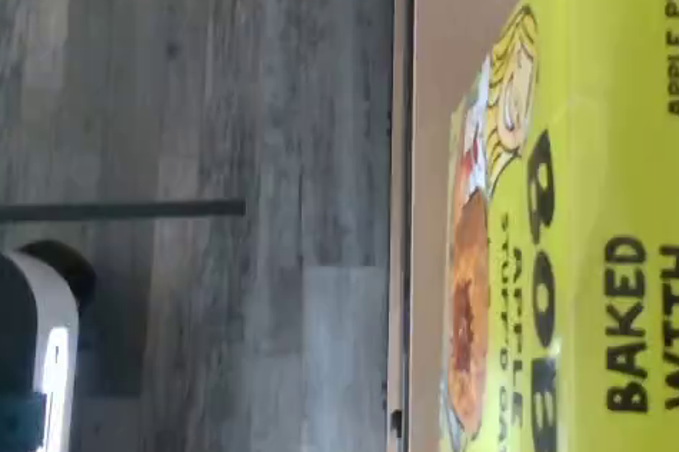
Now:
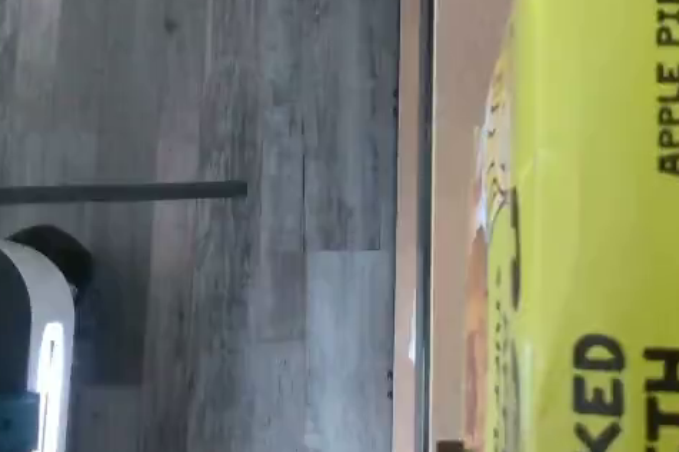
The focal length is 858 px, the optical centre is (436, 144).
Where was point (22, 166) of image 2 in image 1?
[27, 185]
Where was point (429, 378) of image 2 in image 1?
[410, 333]
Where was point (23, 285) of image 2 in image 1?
[30, 291]
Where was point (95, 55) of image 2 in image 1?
[99, 79]
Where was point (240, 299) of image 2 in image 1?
[238, 314]
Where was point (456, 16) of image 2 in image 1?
[434, 17]
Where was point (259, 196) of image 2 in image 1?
[257, 214]
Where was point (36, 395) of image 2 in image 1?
[42, 395]
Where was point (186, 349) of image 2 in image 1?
[185, 363]
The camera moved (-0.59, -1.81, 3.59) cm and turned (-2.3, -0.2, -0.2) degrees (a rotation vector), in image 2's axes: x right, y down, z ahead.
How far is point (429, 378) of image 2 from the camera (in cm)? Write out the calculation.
In image 1: (410, 333)
Lens distortion: small
With the camera's turn undone = (410, 333) rotated by (2.3, 0.2, 0.2) degrees = (413, 297)
Disparity in y = 297 - 378 = -81 px
Pixels from centre = 297 - 144 = 153 px
Depth = (focal length · move down - pixels from centre · move ahead) / disparity = (858 · (-1.81) - 153 · 3.59) / (-81) = (-1552.98 - 549.27) / (-81) = -2102.25 / (-81) = 26.0 cm
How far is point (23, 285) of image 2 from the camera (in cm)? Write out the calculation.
In image 1: (30, 291)
Lens distortion: small
With the camera's turn undone = (30, 291) rotated by (2.3, 0.2, 0.2) degrees = (36, 254)
Disparity in y = 254 - 285 = -31 px
Pixels from centre = 254 - 144 = 110 px
Depth = (focal length · move down - pixels from centre · move ahead) / disparity = (858 · (-1.81) - 110 · 3.59) / (-31) = (-1552.98 - 394.9) / (-31) = -1947.88 / (-31) = 62.8 cm
